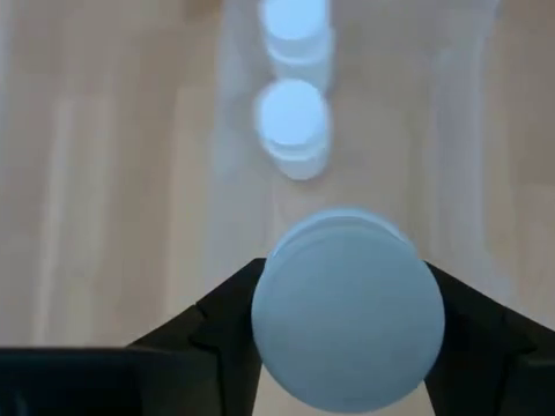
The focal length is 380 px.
distance camera to the pill bottle at (348, 311) (centimetres):
6.8
depth diff the spot at pixel (515, 22) - the spot at pixel (249, 340) (centimetres):
18.0
range to the spot at pixel (402, 215) (centimetres):
24.6
